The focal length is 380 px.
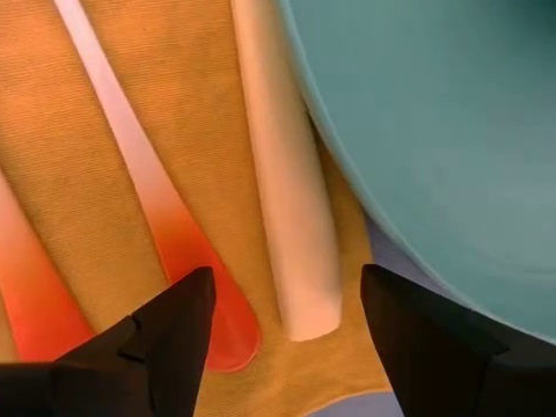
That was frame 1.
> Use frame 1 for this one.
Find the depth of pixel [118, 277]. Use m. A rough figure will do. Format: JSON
{"result_m": 0.10}
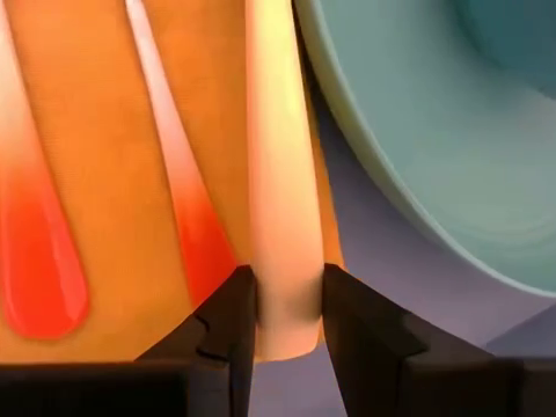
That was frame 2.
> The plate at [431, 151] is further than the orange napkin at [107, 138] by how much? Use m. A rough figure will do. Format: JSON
{"result_m": 0.05}
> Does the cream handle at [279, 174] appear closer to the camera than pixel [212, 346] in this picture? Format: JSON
{"result": false}
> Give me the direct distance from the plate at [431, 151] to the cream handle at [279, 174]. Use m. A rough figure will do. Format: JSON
{"result_m": 0.09}
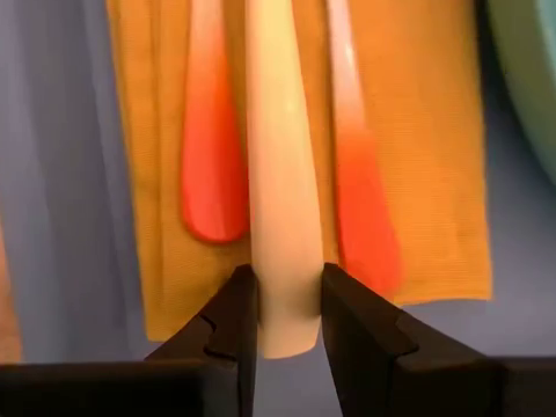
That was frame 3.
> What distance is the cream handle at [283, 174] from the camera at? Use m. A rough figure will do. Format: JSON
{"result_m": 0.10}
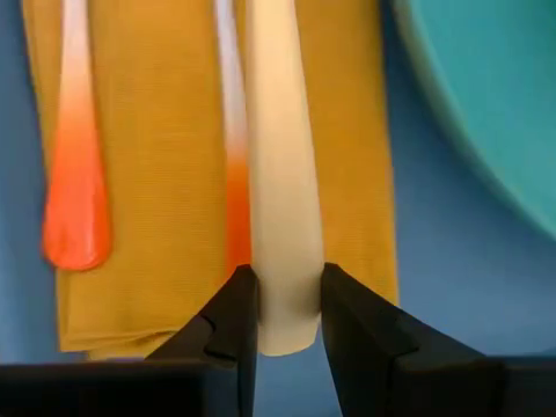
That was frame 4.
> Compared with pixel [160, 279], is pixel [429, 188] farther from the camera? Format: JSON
{"result": true}
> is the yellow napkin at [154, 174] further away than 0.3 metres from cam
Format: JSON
{"result": false}
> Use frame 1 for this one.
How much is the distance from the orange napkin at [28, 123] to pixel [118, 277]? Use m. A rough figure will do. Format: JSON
{"result_m": 0.05}
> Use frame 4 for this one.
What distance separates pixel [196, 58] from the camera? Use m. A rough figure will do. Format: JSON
{"result_m": 0.13}
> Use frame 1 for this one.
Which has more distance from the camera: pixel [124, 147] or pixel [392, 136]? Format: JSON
{"result": "pixel [392, 136]"}
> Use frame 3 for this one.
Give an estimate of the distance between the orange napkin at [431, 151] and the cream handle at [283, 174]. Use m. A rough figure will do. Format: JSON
{"result_m": 0.06}
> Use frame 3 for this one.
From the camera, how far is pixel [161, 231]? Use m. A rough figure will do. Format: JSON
{"result_m": 0.10}
